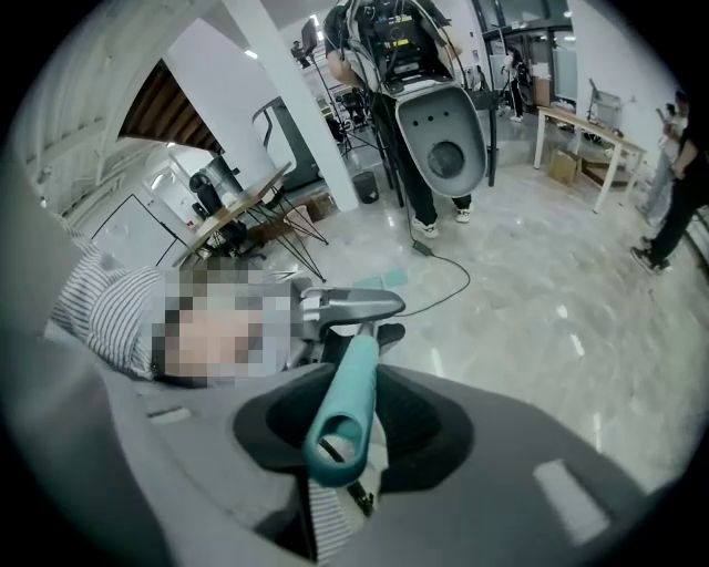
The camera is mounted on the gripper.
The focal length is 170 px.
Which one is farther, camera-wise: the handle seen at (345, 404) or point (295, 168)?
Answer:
point (295, 168)
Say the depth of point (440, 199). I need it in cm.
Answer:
132.4 centimetres
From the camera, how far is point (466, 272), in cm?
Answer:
87.2 centimetres
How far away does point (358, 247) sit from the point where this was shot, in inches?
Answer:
51.9 inches
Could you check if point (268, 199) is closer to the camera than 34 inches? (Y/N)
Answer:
N
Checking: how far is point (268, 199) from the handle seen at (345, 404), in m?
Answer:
2.263 metres
